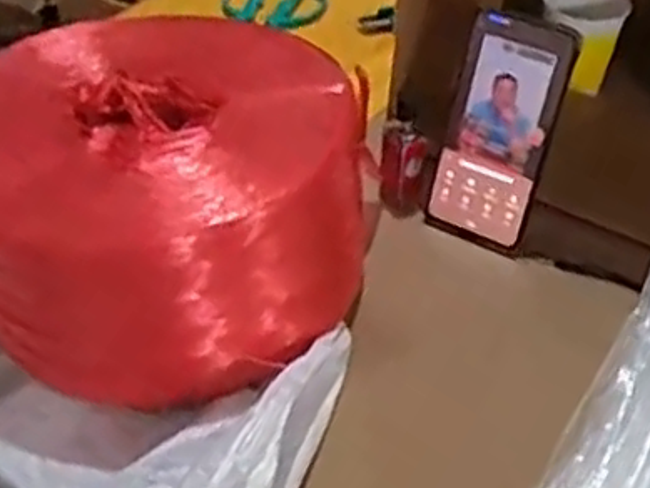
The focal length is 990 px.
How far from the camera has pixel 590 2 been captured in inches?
31.96

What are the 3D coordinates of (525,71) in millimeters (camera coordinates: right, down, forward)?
(136, -118, 663)

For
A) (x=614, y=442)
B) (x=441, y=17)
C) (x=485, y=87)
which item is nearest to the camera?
(x=614, y=442)

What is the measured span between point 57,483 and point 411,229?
31.5 centimetres

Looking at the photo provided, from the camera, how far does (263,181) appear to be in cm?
56.0

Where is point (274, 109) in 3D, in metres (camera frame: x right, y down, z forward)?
(-0.032, -0.085, 0.624)

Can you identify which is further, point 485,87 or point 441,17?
point 441,17

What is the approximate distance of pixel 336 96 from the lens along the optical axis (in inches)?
24.89

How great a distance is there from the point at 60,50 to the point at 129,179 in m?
0.16

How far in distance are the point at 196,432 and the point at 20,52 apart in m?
0.30

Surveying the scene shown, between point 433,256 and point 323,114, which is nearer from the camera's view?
point 323,114

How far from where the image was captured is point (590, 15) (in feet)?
2.68

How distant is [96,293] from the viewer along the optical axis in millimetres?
598

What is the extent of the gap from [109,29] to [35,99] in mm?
89

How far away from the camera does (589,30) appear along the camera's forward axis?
2.693 feet

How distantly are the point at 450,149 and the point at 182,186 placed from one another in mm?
230

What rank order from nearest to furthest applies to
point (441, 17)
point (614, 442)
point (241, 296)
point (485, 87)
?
point (614, 442) → point (241, 296) → point (485, 87) → point (441, 17)

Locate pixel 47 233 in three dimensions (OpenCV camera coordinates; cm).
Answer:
(-16.3, -0.6, 59.0)

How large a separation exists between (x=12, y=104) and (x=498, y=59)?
1.057ft

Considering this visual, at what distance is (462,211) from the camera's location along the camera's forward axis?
2.352 feet

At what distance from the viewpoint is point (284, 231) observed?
1.849 feet

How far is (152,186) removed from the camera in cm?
56.4
